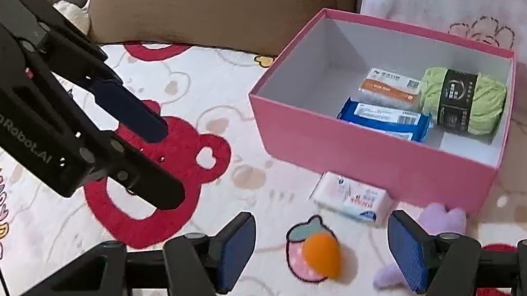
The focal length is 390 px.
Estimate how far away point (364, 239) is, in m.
0.396
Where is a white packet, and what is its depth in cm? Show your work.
Pixel: (354, 197)
Edge pixels: (346, 217), (358, 181)
Size in pixels = sqrt((358 - 346)^2 + (217 - 181)^2) = 38 px
True size: about 4.2 cm
Distance = focal length * true size / size in pixels = 390 * 4.2 / 38 = 43.1 cm
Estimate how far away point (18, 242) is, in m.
0.396
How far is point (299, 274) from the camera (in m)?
0.376
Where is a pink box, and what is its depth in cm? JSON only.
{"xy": [374, 159], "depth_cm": 38.7}
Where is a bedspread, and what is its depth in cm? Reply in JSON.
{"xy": [0, 195], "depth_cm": 45.3}
